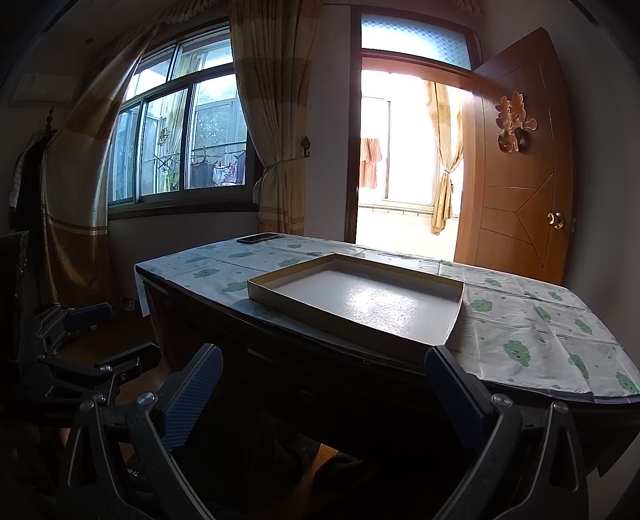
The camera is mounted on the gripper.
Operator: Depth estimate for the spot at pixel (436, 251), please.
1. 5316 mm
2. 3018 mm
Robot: 2.
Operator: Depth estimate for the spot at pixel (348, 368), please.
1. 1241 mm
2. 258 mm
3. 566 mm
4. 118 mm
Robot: 2.
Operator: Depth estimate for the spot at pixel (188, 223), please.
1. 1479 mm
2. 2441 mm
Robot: 1.
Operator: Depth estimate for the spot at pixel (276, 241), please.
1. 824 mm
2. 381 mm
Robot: 1.
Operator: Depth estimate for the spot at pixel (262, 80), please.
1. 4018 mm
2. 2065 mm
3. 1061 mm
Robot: 3.
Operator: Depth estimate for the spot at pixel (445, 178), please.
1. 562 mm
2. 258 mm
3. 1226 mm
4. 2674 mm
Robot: 4.
